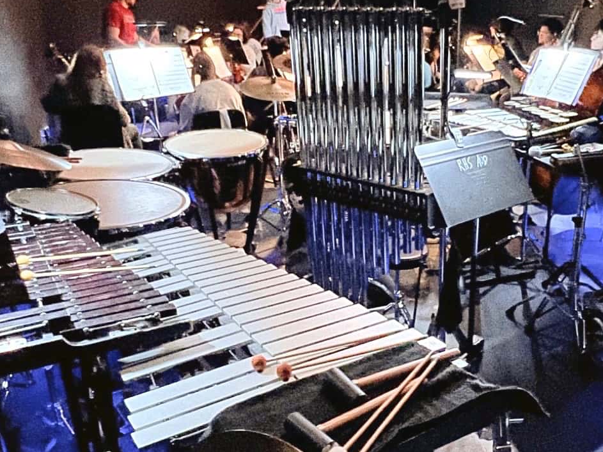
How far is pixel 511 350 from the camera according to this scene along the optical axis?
4343mm

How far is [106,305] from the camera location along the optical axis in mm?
2397

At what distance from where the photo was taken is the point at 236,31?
11.5m

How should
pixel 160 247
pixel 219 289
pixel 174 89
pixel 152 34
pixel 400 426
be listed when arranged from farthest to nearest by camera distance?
1. pixel 152 34
2. pixel 174 89
3. pixel 160 247
4. pixel 219 289
5. pixel 400 426

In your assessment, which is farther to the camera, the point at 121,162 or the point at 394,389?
the point at 121,162

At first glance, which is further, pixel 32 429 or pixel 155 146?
pixel 155 146

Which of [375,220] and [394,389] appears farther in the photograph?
[375,220]

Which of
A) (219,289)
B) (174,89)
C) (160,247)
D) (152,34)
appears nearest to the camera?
(219,289)

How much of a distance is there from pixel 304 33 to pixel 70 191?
60.7 inches

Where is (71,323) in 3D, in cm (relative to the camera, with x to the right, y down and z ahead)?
(-78, 34, 225)

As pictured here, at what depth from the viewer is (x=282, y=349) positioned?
7.16 feet

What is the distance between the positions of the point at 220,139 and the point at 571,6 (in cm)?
553

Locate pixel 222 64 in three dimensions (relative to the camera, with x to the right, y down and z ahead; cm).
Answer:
(-110, -233, 965)

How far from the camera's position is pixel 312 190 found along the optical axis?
13.0 ft

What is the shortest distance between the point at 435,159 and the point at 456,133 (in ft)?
2.97

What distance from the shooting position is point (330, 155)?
12.4ft

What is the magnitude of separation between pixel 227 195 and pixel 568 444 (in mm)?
3277

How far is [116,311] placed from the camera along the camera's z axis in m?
2.34

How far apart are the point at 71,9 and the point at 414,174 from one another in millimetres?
6870

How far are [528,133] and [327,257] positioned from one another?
66.5 inches

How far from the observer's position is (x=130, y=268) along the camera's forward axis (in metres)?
2.86

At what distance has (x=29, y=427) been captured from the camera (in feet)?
12.9

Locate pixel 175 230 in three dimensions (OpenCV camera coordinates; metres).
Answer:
(-0.68, 0.04, 3.60)
